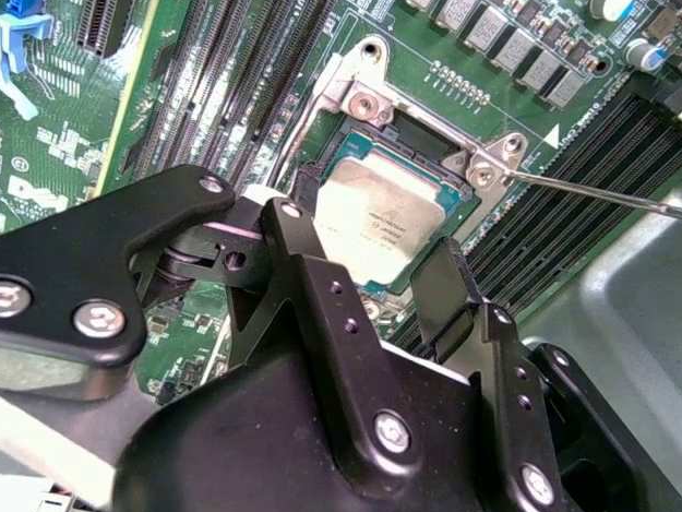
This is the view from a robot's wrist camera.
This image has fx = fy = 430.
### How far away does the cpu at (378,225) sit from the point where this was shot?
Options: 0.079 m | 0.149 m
0.149 m

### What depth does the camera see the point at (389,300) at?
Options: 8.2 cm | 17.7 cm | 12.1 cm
17.7 cm

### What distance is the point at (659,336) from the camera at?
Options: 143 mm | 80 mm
143 mm

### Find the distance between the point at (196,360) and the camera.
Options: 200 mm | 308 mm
200 mm

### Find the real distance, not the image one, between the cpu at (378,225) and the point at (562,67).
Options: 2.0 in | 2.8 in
2.8 in

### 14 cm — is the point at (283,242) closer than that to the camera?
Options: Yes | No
Yes

